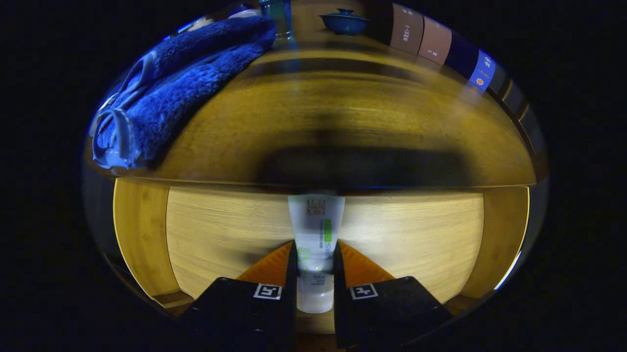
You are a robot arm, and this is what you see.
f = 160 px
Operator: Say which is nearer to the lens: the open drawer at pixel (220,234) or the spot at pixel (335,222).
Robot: Closer: the spot at pixel (335,222)
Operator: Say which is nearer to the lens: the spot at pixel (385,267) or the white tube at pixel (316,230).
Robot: Closer: the white tube at pixel (316,230)
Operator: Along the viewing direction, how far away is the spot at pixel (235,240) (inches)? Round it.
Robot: It's roughly 6 in from the lens.
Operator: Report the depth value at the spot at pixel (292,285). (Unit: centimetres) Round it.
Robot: It's about 7 cm away.
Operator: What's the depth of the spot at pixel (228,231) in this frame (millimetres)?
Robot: The spot at pixel (228,231) sits about 156 mm away.
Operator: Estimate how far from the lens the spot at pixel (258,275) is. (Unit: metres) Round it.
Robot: Maybe 0.08 m.
